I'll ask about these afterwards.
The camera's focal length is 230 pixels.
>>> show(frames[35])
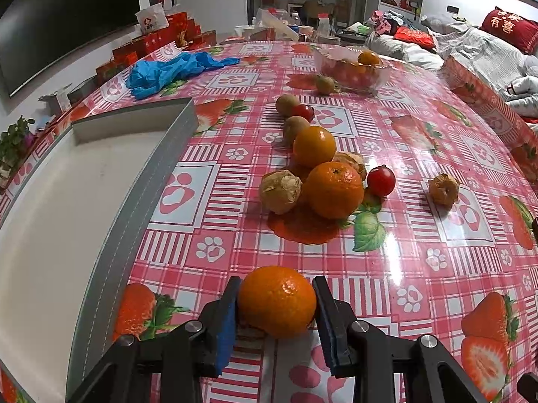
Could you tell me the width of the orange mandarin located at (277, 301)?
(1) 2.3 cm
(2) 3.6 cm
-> (2) 3.6 cm
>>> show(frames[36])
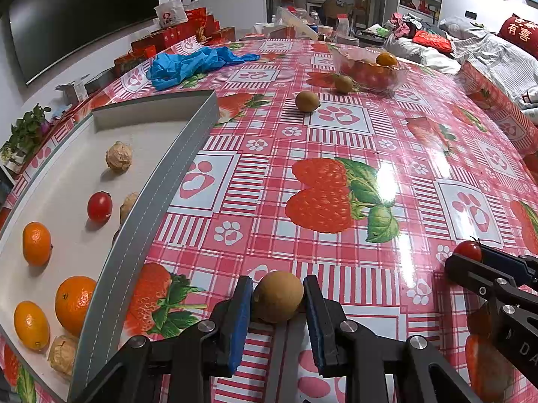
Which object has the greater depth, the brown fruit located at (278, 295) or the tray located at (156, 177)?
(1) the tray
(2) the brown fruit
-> (1) the tray
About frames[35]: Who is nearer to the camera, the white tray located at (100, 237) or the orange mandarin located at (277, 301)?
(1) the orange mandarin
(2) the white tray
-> (1) the orange mandarin
